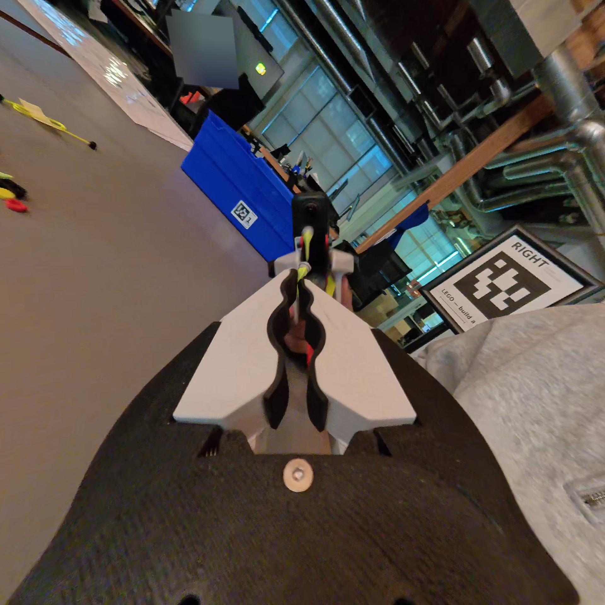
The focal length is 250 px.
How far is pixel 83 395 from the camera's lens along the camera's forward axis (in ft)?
0.406

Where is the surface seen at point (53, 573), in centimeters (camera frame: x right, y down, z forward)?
(-4.1, 4.4, 4.1)

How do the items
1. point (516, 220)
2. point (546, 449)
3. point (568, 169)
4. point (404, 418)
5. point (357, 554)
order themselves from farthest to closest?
1. point (516, 220)
2. point (568, 169)
3. point (546, 449)
4. point (404, 418)
5. point (357, 554)

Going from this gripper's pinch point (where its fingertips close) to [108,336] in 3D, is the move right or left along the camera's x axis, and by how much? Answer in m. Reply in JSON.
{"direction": "left", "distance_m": 0.116}

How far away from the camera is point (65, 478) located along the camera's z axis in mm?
102

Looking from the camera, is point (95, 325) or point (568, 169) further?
point (568, 169)

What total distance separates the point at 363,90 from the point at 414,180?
82.69 inches

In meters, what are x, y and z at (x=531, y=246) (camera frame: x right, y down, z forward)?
(0.605, -0.147, 0.672)

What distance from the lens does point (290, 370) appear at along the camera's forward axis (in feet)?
0.953

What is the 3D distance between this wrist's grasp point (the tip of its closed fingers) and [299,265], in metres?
0.008

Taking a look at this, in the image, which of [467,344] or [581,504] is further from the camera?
[467,344]

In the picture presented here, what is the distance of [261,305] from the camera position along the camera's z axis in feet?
0.349

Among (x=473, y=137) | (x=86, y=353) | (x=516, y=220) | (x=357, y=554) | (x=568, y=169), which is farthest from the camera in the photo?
(x=516, y=220)

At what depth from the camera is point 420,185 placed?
4973mm

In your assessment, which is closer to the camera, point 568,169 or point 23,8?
point 23,8

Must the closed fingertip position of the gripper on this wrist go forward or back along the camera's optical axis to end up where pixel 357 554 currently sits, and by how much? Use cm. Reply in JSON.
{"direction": "back", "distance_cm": 11.2}

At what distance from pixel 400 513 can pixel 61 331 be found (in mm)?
172

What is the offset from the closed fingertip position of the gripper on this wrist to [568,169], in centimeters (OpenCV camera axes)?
(216.7, -106.8, 191.2)

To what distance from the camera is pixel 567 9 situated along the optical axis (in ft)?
5.654

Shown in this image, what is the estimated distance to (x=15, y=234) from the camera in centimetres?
14.9

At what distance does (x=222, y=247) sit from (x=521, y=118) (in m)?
3.309

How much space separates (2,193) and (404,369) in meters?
0.243

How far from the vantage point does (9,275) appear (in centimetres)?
13.3

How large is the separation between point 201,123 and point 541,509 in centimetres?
264.4

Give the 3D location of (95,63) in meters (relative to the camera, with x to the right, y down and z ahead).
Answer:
(-0.358, -0.413, 0.438)

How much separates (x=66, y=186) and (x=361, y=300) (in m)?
2.351

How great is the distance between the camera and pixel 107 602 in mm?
36
